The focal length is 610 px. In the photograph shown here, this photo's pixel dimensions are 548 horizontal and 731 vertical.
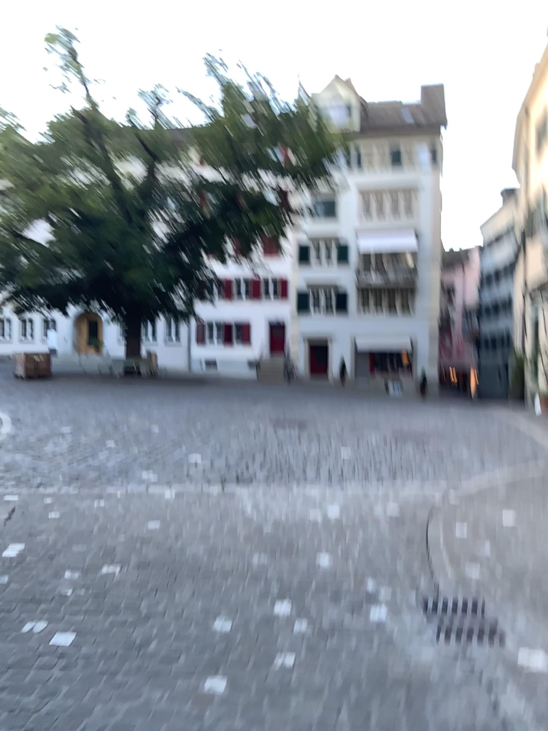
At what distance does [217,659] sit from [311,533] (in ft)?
5.74

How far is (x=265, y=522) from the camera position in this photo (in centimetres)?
455

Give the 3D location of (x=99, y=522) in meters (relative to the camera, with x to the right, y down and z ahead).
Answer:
(-1.27, 1.21, 4.47)

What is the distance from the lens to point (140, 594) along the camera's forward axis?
10.8 ft

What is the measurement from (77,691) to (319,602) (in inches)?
52.6

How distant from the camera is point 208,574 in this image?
11.8 feet

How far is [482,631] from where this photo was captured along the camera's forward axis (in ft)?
9.70

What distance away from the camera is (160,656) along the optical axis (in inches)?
104

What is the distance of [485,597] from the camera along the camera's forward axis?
3330 mm

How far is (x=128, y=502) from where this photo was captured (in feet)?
16.3

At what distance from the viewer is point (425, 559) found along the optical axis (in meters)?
3.86

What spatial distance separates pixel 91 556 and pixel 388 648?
1.95 metres

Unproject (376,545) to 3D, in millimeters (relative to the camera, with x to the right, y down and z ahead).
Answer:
(698, 1262, 4094)

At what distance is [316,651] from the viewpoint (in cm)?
274

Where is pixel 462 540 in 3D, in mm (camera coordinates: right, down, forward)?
(1291, 1240, 4148)
